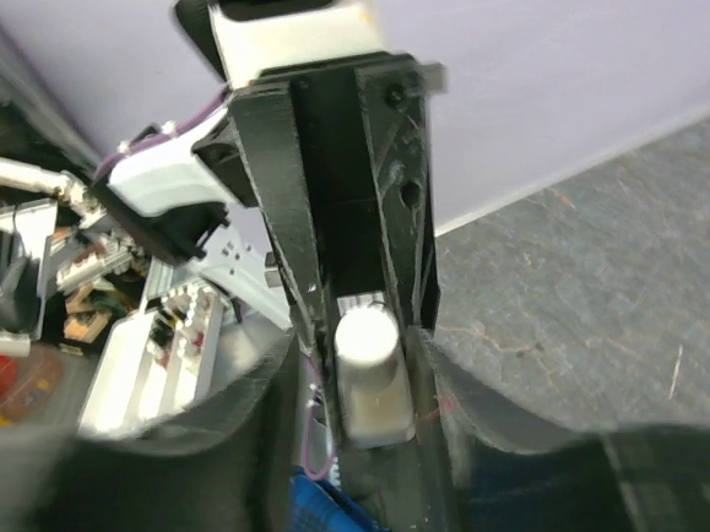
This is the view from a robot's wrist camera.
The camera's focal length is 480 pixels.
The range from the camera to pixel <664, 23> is 714 mm.
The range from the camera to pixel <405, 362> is 145 mm.
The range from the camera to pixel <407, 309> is 162 mm.
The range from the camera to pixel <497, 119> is 793 mm.
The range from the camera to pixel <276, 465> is 95 mm.
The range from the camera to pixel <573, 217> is 744 mm.
